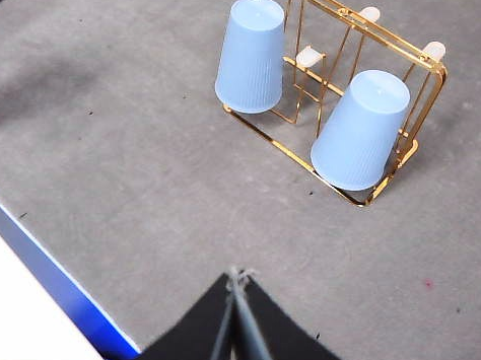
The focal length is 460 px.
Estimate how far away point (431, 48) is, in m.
0.440
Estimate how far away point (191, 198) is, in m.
0.526
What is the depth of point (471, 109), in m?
0.601
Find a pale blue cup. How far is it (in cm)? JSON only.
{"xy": [250, 70], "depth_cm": 48.5}
